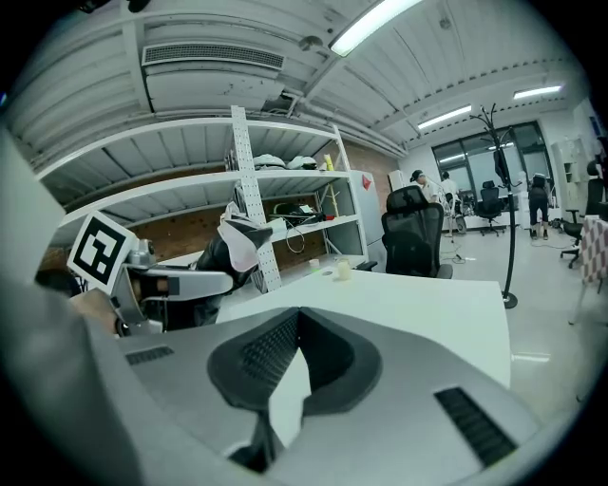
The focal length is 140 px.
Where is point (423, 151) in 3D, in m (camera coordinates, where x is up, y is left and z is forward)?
(2.488, -3.378, 2.957)

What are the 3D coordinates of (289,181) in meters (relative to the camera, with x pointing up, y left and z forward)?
(0.512, 0.124, 1.214)

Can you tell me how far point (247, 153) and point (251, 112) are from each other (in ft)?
3.505

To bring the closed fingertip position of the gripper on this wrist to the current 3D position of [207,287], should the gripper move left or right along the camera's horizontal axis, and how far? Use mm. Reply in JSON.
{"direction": "left", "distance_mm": 100}

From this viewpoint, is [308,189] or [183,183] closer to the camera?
[183,183]

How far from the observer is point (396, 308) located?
335mm

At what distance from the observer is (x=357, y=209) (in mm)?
1334

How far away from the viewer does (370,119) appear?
7.322 ft

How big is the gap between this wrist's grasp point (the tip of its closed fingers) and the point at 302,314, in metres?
0.010

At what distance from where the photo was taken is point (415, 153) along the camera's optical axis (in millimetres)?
3150

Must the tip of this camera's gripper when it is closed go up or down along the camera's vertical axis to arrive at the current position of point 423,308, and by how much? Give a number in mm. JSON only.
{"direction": "down", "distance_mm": 131}

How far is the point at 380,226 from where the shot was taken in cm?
164.9

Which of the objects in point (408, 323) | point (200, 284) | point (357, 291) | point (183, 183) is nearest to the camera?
point (200, 284)

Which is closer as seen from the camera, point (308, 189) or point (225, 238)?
point (225, 238)

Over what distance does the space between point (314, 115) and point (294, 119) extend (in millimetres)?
335

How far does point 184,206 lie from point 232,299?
0.883 m

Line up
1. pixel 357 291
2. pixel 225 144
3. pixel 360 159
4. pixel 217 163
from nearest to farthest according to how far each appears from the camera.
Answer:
pixel 357 291, pixel 225 144, pixel 217 163, pixel 360 159

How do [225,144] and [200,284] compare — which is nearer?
[200,284]

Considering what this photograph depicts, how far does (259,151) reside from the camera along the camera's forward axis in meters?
1.264

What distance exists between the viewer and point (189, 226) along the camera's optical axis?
114.2cm

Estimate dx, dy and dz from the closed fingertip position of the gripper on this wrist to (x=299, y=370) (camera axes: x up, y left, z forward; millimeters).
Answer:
(-212, 0, 124)

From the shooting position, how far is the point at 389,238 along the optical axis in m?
1.130

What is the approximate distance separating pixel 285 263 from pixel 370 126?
3343 mm

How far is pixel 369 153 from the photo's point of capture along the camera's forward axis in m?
2.809

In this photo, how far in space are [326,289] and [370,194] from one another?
4.744 feet

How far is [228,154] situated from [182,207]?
662mm

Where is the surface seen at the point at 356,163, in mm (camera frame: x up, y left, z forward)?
(1475, -1037, 2506)
